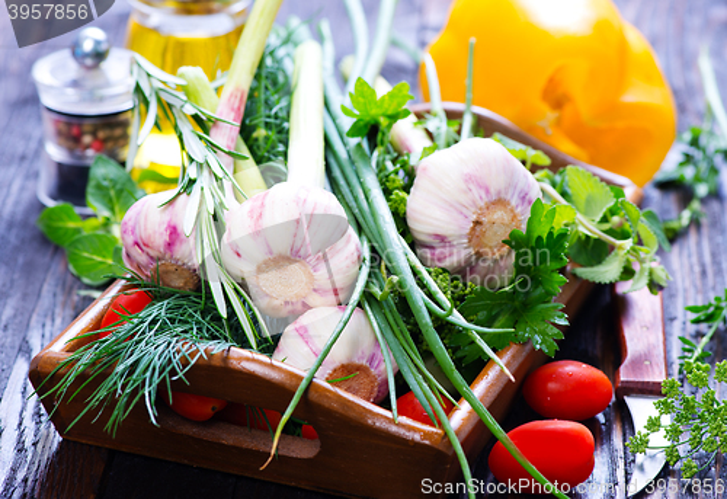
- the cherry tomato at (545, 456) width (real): 1.1 in
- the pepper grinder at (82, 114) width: 2.0 in
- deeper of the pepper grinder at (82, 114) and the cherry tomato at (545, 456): the pepper grinder
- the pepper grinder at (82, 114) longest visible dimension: 3.9 in
